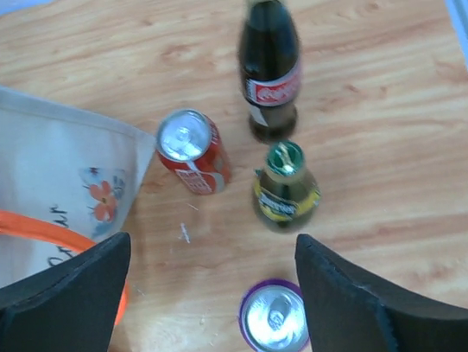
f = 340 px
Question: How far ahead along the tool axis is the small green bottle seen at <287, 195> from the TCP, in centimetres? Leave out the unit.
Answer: 8.9

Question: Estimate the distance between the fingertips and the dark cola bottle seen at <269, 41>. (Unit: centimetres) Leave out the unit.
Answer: 17.3

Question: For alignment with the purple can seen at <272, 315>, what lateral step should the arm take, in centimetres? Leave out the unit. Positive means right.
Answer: +4.3

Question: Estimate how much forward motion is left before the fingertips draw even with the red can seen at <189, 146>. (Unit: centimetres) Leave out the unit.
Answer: 15.9

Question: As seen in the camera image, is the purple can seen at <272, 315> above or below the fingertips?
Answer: below

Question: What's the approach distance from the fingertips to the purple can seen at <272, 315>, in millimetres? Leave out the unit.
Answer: 21

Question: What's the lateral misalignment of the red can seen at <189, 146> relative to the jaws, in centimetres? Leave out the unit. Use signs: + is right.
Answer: -2.8

